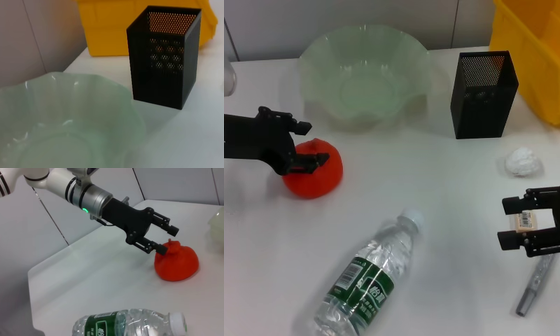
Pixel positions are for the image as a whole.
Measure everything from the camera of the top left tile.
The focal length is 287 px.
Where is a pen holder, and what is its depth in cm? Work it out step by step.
Pixel: (165, 66)
Edge pixels: (158, 104), (165, 6)
Apparent size = sqrt((165 - 158)**2 + (104 - 6)**2) = 98 px
True size ~ 12.9 cm
Depth = focal length * true size / apparent size = 287 * 12.9 / 98 = 37.8 cm
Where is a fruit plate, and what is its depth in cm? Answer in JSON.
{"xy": [54, 161], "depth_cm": 34.2}
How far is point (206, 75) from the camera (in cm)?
43.5
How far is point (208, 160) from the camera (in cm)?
31.9
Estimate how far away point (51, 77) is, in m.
0.38
